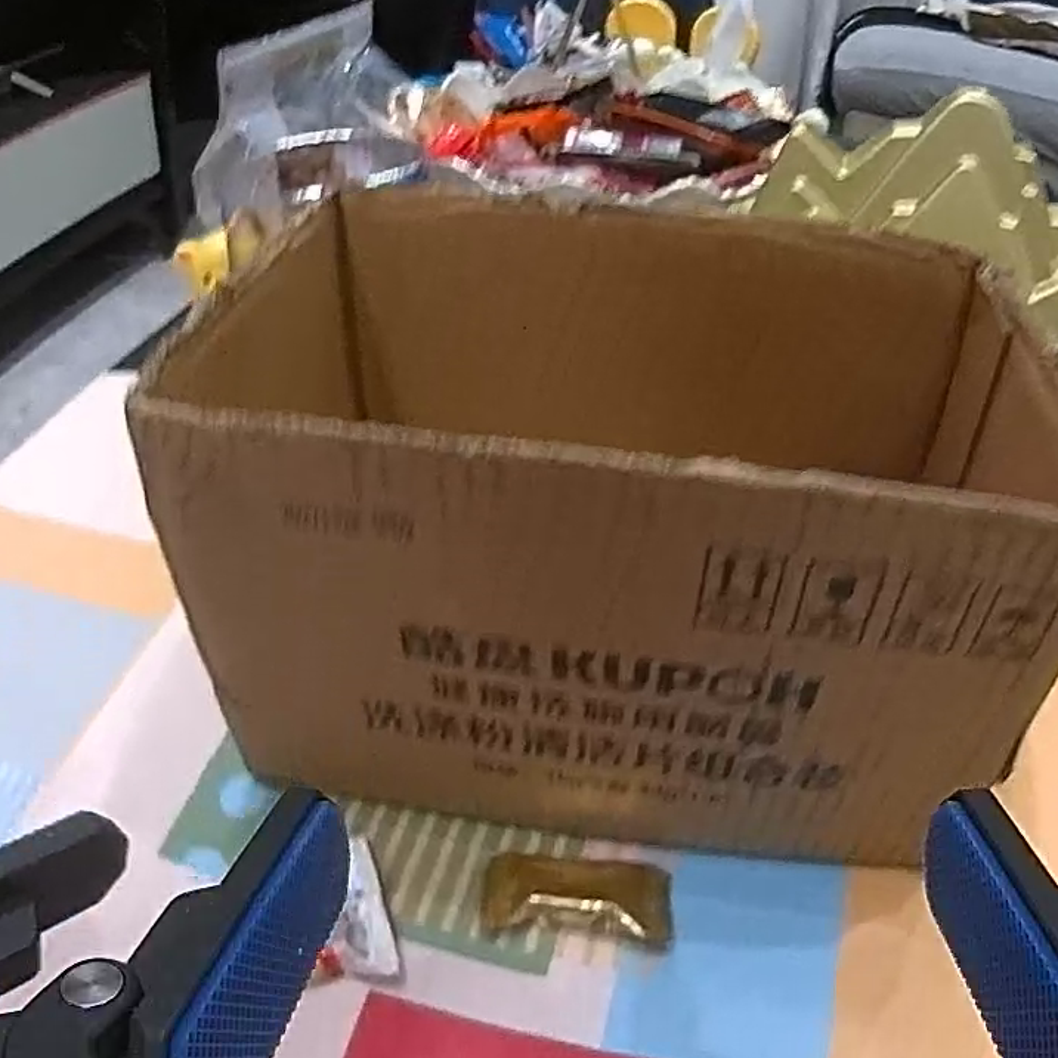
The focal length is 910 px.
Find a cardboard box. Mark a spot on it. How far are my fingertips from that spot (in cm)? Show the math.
Where the fingertips would meet: pixel (644, 797), depth ~ 12.9 cm
Cardboard box: pixel (701, 532), depth ~ 18.5 cm
Forward = object depth - fingertip depth = 18.5 - 12.9 = 5.6 cm
Right of the fingertips ~ 1.2 cm
Down from the fingertips ~ -3.9 cm
Total distance = sqrt(forward**2 + right**2 + down**2) = sqrt(5.6**2 + 1.2**2 + (-3.9)**2) = 6.9 cm
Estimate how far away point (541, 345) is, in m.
0.32
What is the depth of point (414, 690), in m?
0.23
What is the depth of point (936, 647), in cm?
20.0
